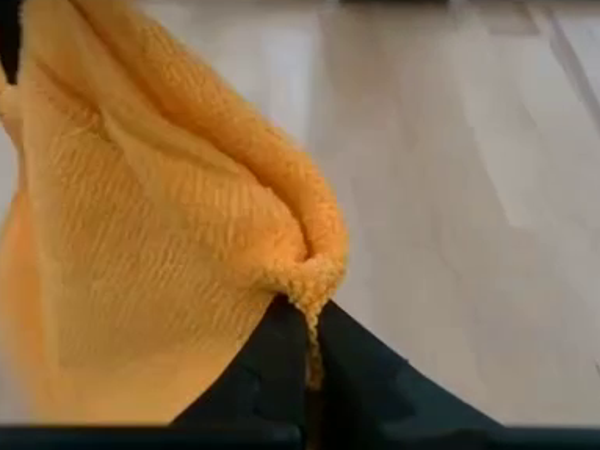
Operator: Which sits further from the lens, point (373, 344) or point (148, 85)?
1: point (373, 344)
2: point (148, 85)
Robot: 2: point (148, 85)
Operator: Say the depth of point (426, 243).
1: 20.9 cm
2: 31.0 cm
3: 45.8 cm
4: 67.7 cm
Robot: 2: 31.0 cm
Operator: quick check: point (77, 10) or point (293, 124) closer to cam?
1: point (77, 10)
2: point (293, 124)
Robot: 1: point (77, 10)
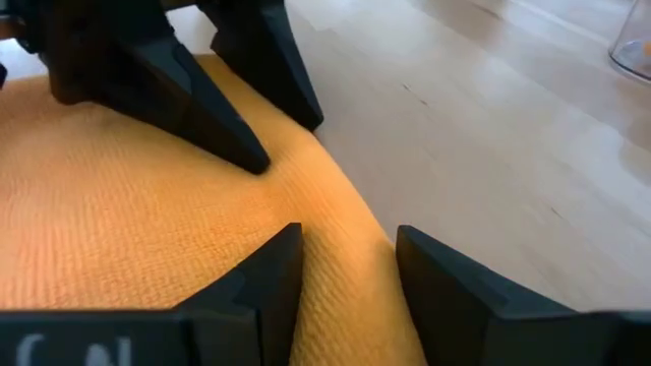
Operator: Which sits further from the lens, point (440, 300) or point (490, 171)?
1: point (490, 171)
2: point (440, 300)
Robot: 1: point (490, 171)
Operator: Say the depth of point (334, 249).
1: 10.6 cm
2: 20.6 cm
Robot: 1: 10.6 cm
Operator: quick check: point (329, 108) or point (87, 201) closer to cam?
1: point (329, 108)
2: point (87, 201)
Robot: 2: point (87, 201)
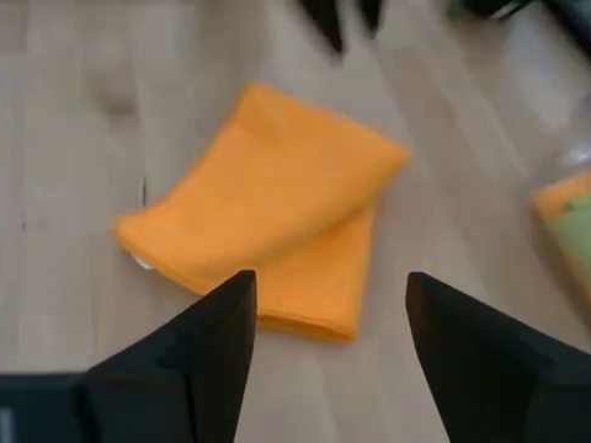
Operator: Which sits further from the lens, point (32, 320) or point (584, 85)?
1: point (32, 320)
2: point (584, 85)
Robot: 2: point (584, 85)
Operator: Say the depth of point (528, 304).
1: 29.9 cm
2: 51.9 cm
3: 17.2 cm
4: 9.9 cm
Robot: 1: 29.9 cm
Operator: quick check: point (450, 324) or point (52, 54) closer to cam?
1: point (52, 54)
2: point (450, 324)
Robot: 2: point (450, 324)
